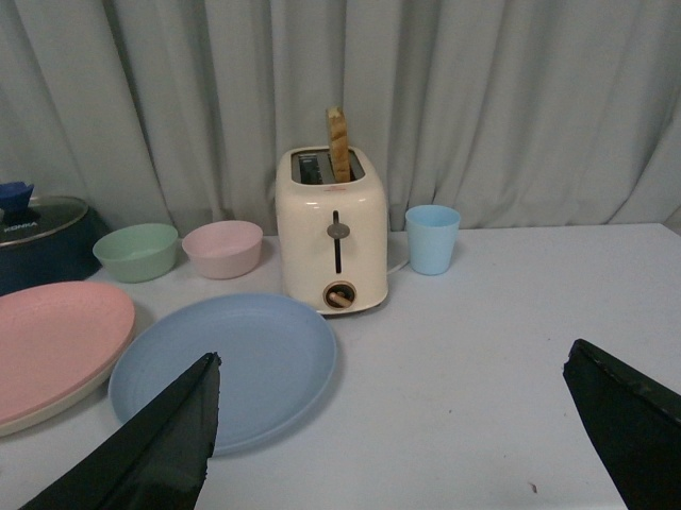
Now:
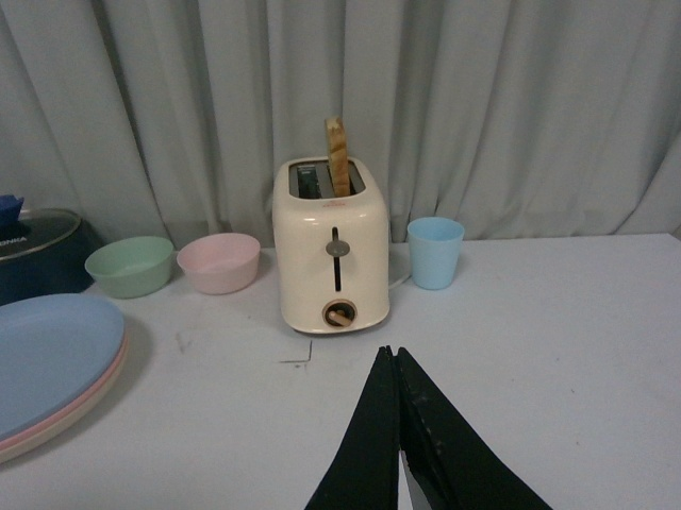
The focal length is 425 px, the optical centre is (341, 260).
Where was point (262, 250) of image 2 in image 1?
[264, 237]
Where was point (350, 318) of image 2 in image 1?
[350, 299]
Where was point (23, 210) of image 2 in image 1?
[33, 197]
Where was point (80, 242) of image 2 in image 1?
[87, 229]
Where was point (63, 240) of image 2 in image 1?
[72, 226]
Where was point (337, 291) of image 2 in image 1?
[338, 273]
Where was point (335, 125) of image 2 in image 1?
[336, 114]
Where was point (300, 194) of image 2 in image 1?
[302, 181]
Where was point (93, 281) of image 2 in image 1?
[100, 265]
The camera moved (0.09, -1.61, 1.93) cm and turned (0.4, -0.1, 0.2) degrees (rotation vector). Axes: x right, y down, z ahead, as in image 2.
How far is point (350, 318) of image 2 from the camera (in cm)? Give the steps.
Match in image 1: (350, 299)
Lens distortion: small
Corrected for the turn = (350, 299) rotated by (-0.4, 0.1, -0.2) degrees = (351, 302)
Shift in y = 302 - 318 = -16 px
Pixels from centre = 302 - 260 = 42 px
Depth = (focal length · move down - pixels from centre · move ahead) / shift = (425 · (-1.61) - 42 · 1.93) / (-16) = (-684.25 - 81.06) / (-16) = -765.31 / (-16) = 47.8 cm
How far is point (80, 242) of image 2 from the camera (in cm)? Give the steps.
Match in image 1: (87, 229)
Lens distortion: small
Corrected for the turn = (87, 229) rotated by (-0.4, 0.1, -0.2) degrees = (88, 233)
Shift in y = 233 - 242 = -9 px, too small to triangulate
Depth ≈ 60.6 cm
